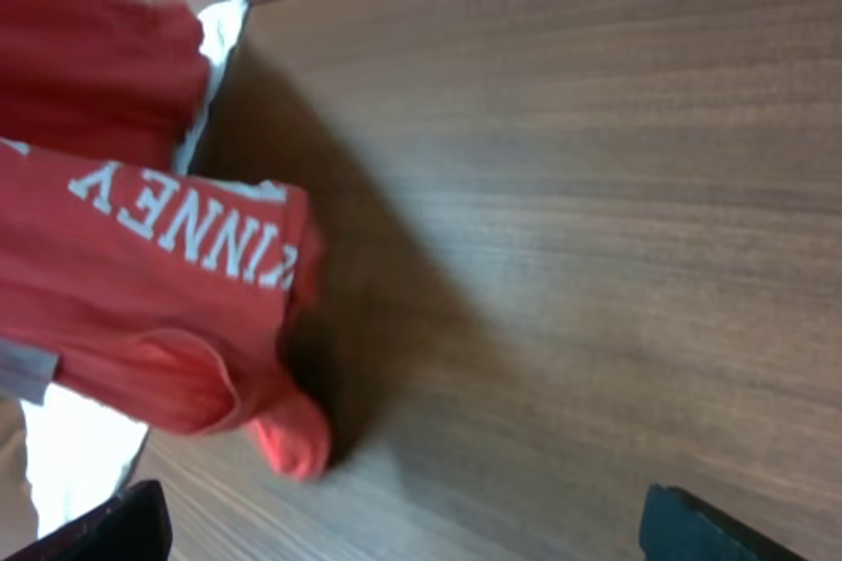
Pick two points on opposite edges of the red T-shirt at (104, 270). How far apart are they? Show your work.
Actual span ≈ 12.9 cm
Endpoints: (83, 392), (123, 165)
Apparent span = √((123 - 83)² + (392 - 165)²) = 230 px
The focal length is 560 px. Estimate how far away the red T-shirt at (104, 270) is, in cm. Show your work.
Distance from the camera = focal length × actual span / apparent span = 560 × 12.9 / 230 = 31.4 cm
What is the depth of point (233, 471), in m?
0.485
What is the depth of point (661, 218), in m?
0.341
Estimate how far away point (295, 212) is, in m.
0.340
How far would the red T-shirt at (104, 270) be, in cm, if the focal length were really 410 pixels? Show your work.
Distance from the camera = focal length × actual span / apparent span = 410 × 12.9 / 230 = 23.0 cm
